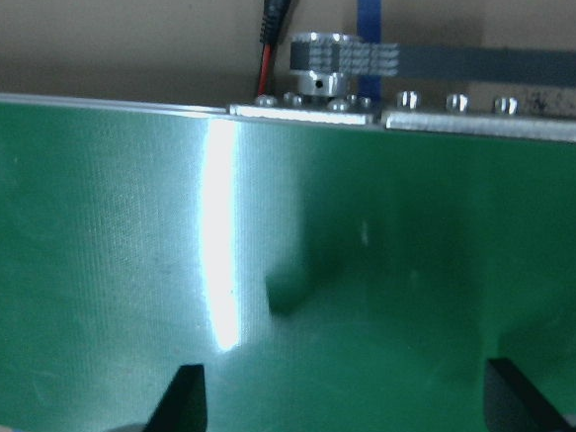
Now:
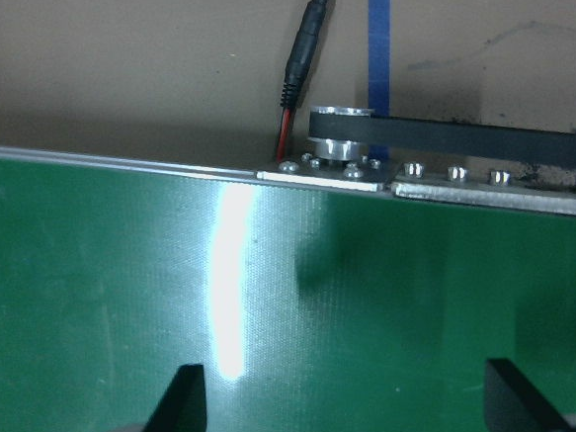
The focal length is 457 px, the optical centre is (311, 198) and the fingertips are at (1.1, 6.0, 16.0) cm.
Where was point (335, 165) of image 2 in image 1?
[319, 102]
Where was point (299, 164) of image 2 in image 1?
[278, 99]
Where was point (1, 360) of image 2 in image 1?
out of view
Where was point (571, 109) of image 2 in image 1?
out of view
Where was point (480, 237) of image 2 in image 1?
[483, 172]
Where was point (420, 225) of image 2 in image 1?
[415, 161]
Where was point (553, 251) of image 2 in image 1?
[567, 186]
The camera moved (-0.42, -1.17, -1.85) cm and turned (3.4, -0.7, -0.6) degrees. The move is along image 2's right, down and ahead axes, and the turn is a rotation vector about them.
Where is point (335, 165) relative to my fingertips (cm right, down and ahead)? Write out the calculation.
Same point in image 1: (319, 102)
Lens distortion: small
With the camera's turn undone = (319, 102) rotated by (-3.4, 0.7, 0.6) degrees = (325, 130)
Shift in y = 130 − 165 = -35 px
Pixels from centre = 130 − 198 = -68 px
Depth = (focal length × move down − pixels from centre × move ahead) / shift = (457 × (-1.17) − (-68) × (-1.85)) / (-35) = (-534.69 − 125.8) / (-35) = -660.49 / (-35) = 18.9 cm
Right of the camera = (x − centre x) × depth / focal length = (335 − 311) × 18.9 / 457 = 1.0 cm
Down from the camera = (y − centre y) × depth / focal length = (165 − 198) × 18.9 / 457 = -1.4 cm
Offset = (right, down, depth) − fingertips = (1.0, -1.4, 18.9) − (1.1, 6.0, 16.0) = (-0.1, -7.4, 2.9) cm
Would closing now pinch that exact spot? no
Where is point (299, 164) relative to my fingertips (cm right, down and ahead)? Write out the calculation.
Same point in image 1: (278, 99)
Lens distortion: small
With the camera's turn undone = (278, 99) rotated by (-3.4, 0.7, 0.6) degrees = (285, 127)
Shift in y = 127 − 164 = -37 px
Pixels from centre = 127 − 198 = -71 px
Depth = (focal length × move down − pixels from centre × move ahead) / shift = (457 × (-1.17) − (-71) × (-1.85)) / (-37) = (-534.69 − 131.35) / (-37) = -666.04 / (-37) = 18.0 cm
Right of the camera = (x − centre x) × depth / focal length = (299 − 311) × 18.0 / 457 = -0.5 cm
Down from the camera = (y − centre y) × depth / focal length = (164 − 198) × 18.0 / 457 = -1.3 cm
Offset = (right, down, depth) − fingertips = (-0.5, -1.3, 18.0) − (1.1, 6.0, 16.0) = (-1.6, -7.3, 2.0) cm
Would closing now pinch that exact spot? no
